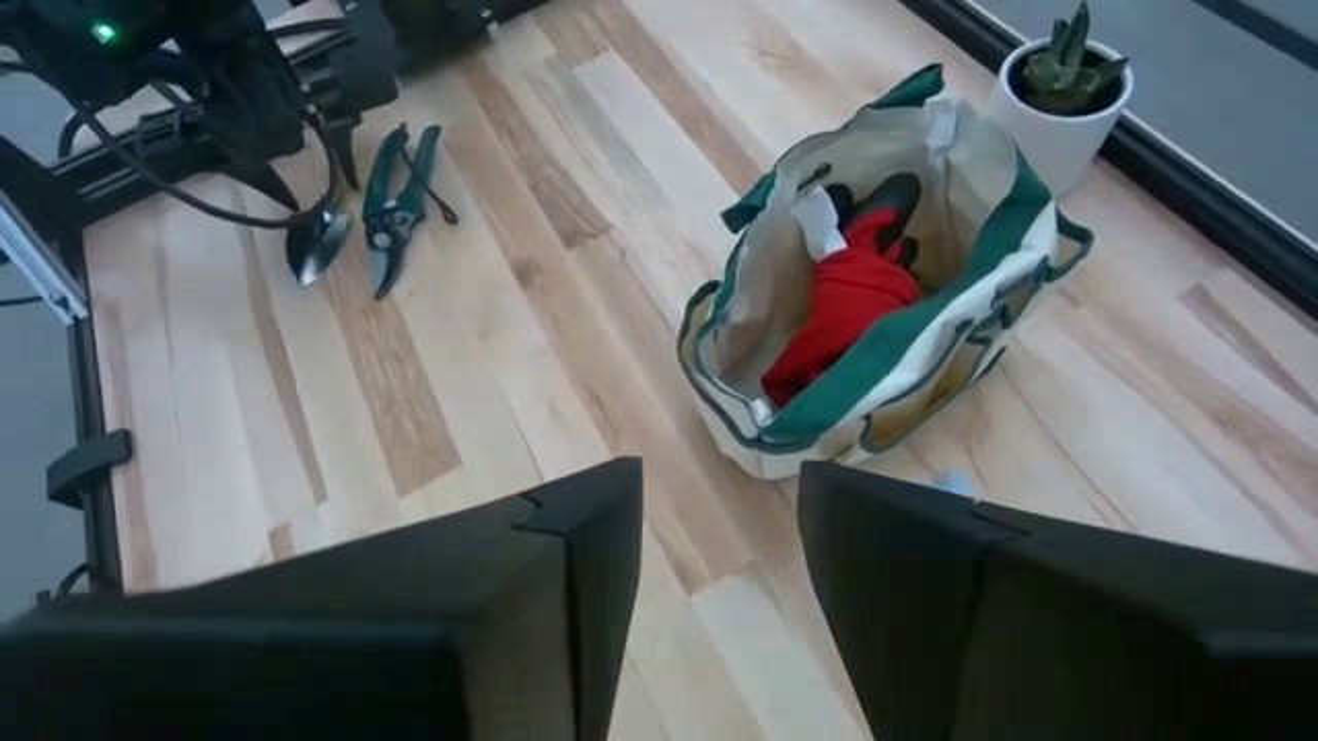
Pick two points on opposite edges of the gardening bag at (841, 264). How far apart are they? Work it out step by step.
Real span ~ 14.1 cm
Opposite edges: (768, 176), (952, 397)
Span in pixels = sqrt((952 - 768)**2 + (397 - 176)**2) = 288 px
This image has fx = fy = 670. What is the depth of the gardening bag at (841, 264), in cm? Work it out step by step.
Depth = focal length * real span / span in pixels = 670 * 14.1 / 288 = 32.8 cm
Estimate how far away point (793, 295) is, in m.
0.390
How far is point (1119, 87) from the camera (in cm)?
40.5
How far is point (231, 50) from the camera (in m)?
0.432
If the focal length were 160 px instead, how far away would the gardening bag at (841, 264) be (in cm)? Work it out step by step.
Depth = focal length * real span / span in pixels = 160 * 14.1 / 288 = 7.8 cm
